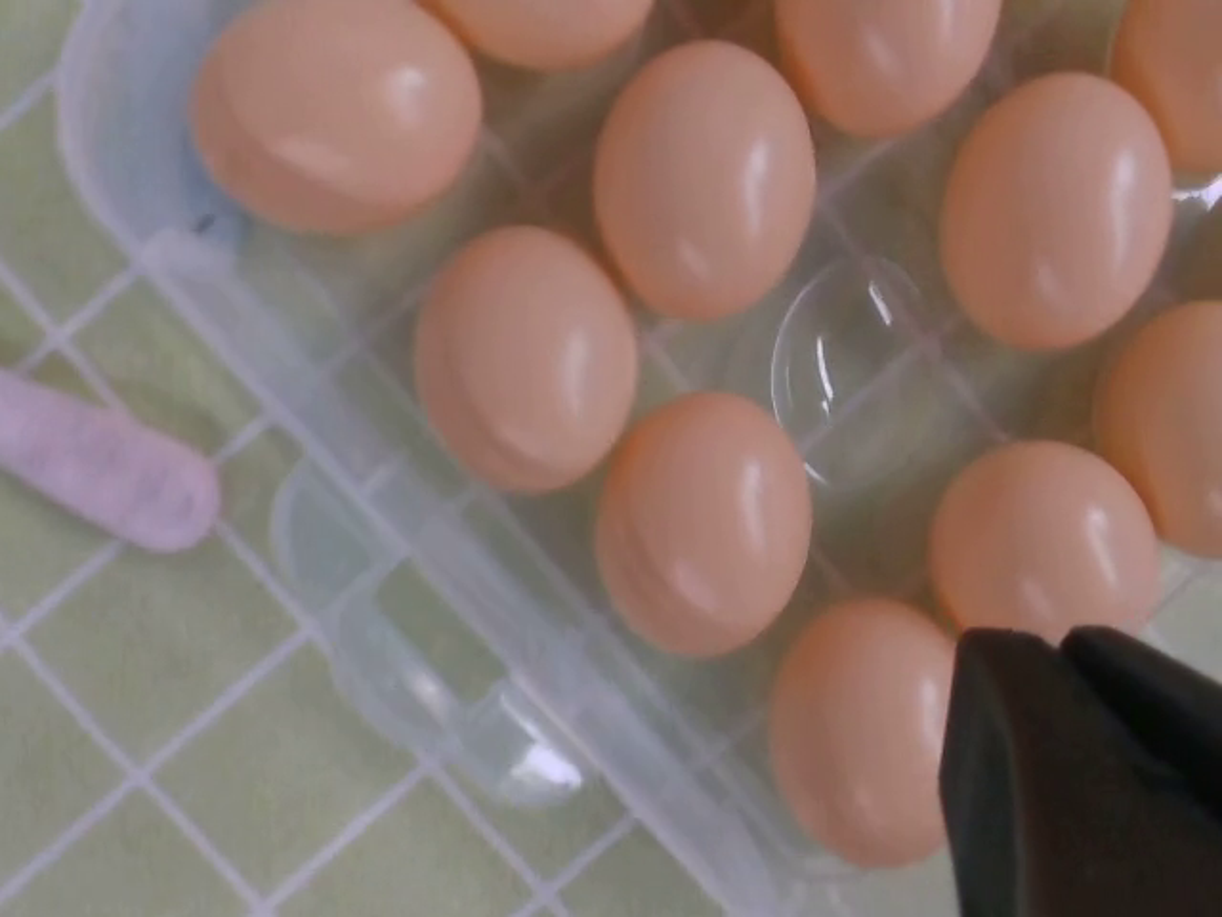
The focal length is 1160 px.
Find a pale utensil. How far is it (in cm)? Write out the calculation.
Location: (104, 470)
Edges: (69, 511), (128, 412)
Apparent size = sqrt((128 - 69)**2 + (511 - 412)**2) = 115 px
Actual size ~ 2.6 cm
Distance = focal length * actual size / apparent size = 1160 * 2.6 / 115 = 26.2 cm
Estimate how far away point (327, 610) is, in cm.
26.4
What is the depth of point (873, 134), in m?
0.24
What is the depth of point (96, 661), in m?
0.26
